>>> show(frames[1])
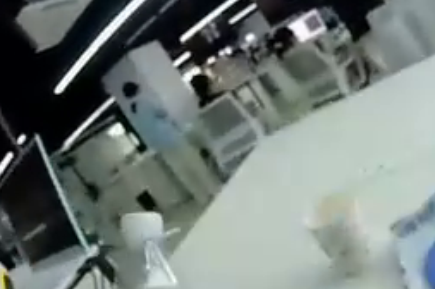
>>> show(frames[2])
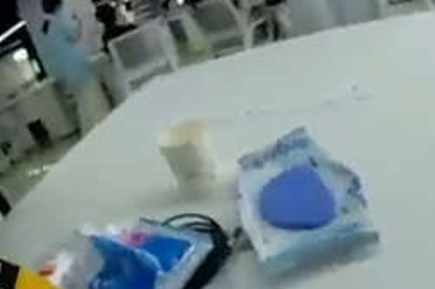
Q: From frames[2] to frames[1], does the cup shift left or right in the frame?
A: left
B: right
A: B
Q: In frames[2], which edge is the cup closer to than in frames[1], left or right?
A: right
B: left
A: B
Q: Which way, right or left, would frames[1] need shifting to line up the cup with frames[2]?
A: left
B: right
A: A
